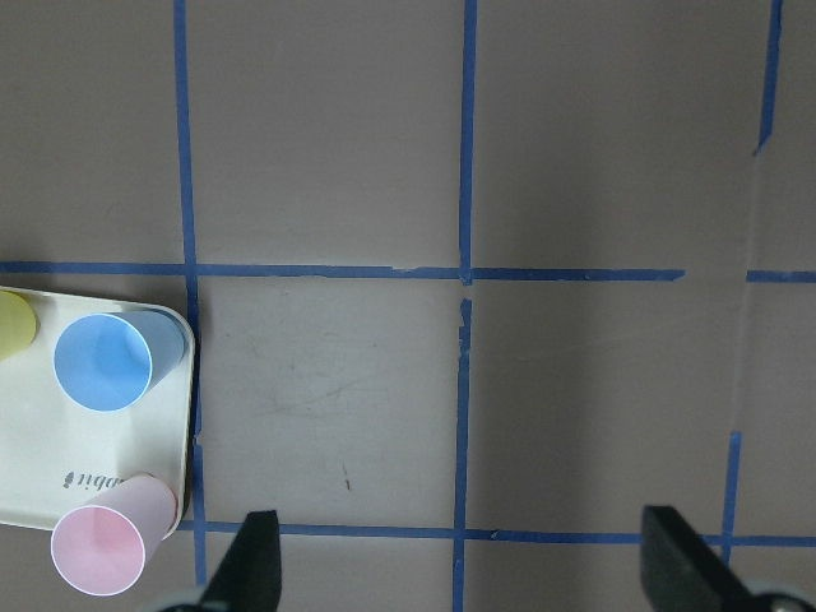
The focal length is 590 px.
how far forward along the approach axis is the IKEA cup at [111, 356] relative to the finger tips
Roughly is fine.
Looks like 0.34 metres.
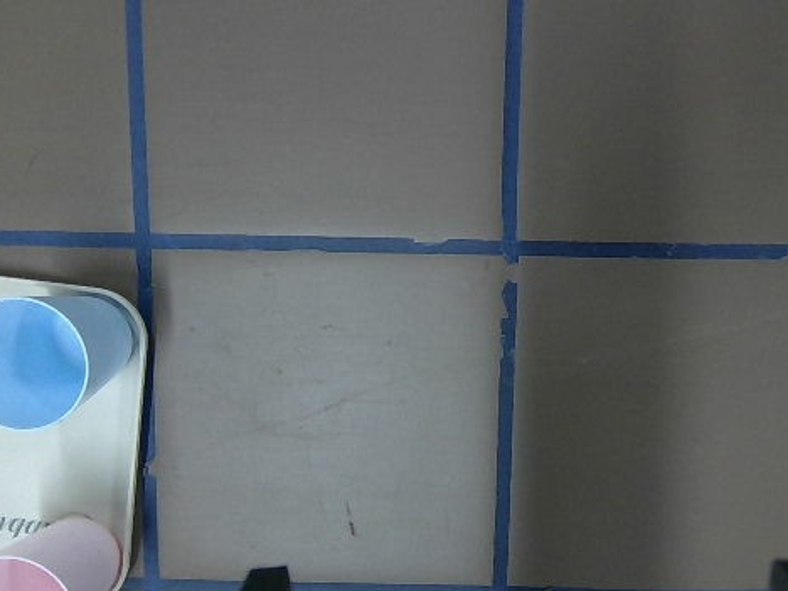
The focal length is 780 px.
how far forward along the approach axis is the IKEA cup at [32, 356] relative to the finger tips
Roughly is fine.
Looks like 0.33 metres.
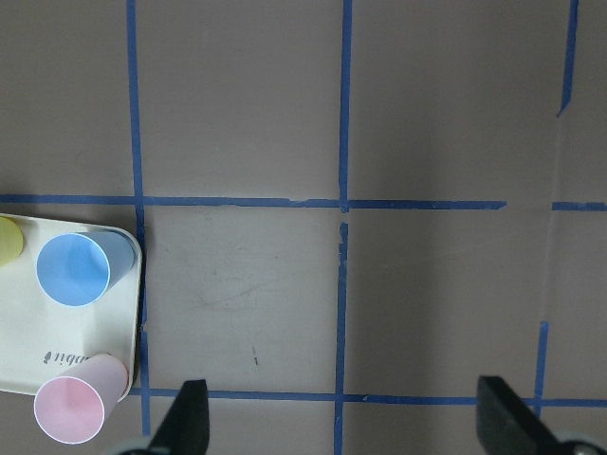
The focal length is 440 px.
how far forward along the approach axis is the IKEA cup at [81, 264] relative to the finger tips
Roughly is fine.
Looks like 0.34 metres.
